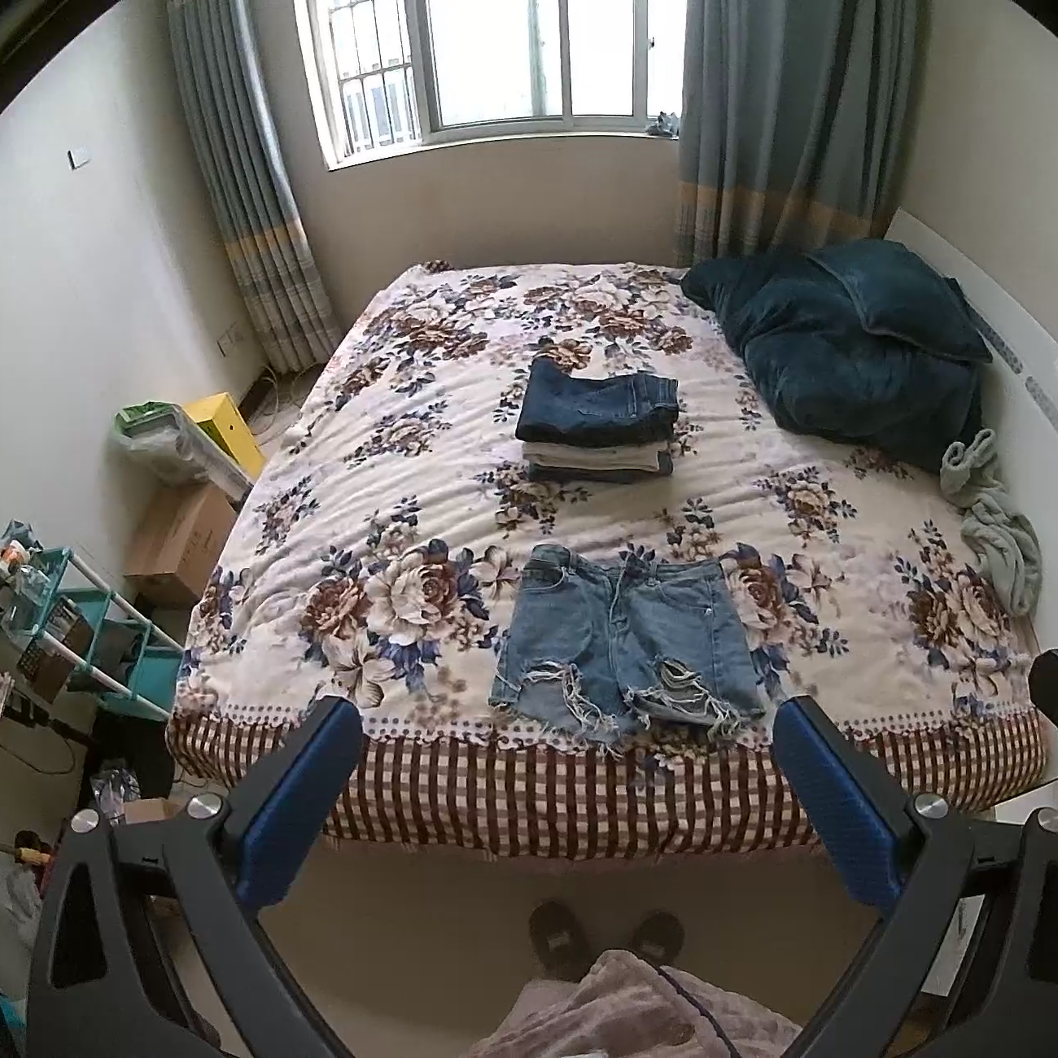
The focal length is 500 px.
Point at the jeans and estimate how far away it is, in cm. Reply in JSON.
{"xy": [605, 652], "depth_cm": 81.7}
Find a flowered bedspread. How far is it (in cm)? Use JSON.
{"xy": [365, 578], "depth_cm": 92.0}
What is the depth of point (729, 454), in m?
1.089
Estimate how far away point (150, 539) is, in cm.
136.3
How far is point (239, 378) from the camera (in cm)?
197.5
